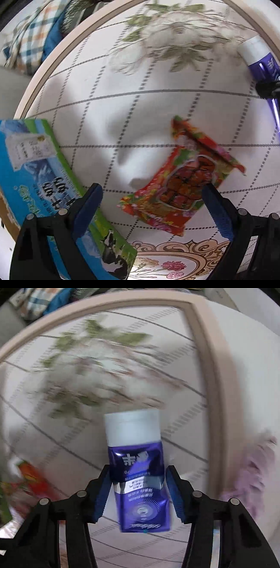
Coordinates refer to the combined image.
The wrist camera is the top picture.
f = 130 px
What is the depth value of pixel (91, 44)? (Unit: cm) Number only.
12.3
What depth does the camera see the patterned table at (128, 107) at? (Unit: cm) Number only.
12.2
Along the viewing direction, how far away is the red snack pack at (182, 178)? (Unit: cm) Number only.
11.8
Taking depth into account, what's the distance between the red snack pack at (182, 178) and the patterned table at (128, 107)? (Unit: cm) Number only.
8.5
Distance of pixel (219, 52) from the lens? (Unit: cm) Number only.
9.2
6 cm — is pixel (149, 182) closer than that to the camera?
no
